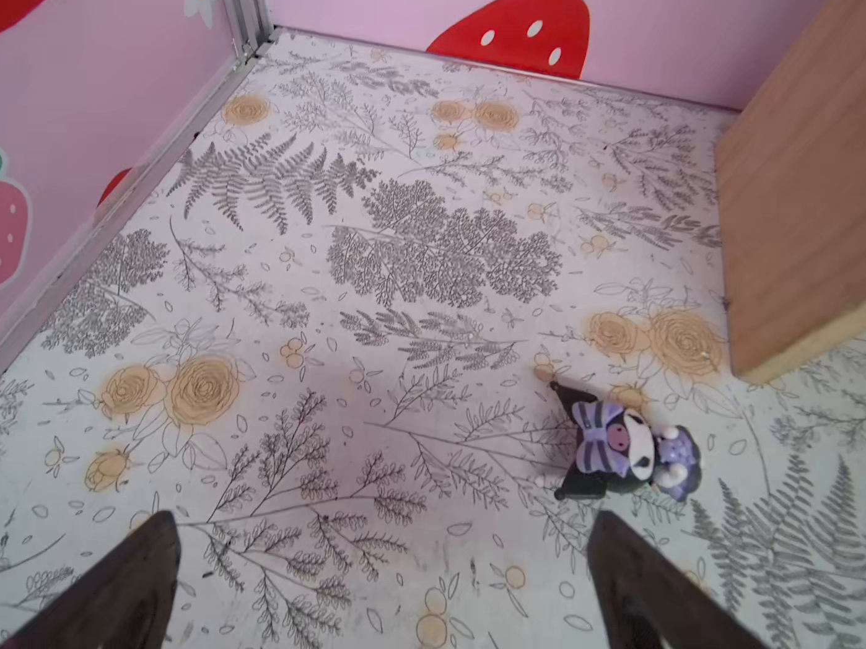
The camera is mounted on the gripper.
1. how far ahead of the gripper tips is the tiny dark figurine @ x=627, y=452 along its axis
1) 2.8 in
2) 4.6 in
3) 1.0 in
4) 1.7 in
1)
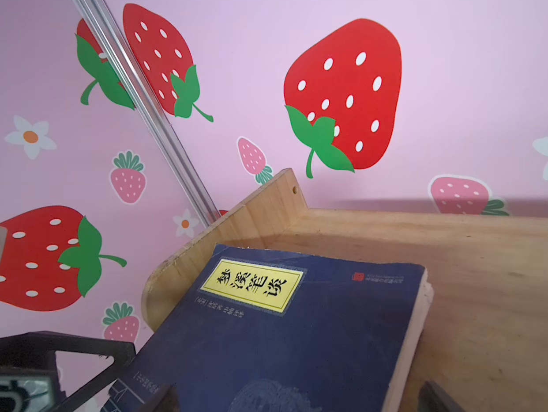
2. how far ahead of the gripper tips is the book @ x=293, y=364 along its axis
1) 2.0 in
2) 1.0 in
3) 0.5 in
1)
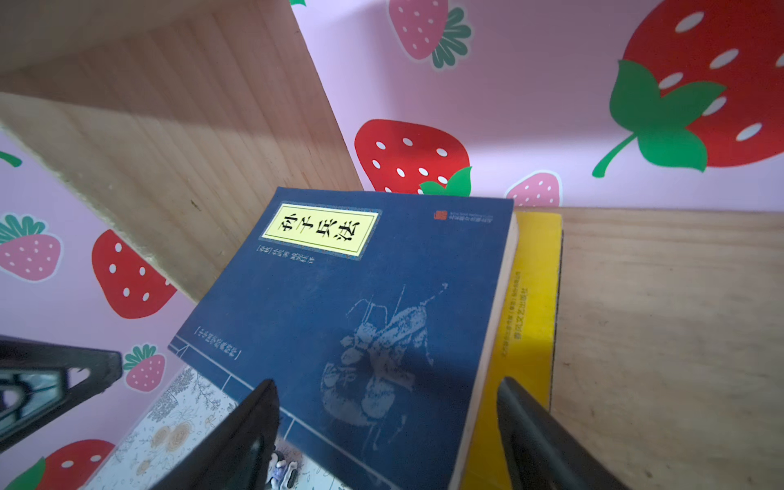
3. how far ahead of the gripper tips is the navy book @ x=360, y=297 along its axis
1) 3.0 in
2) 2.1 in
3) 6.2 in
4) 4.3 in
2)
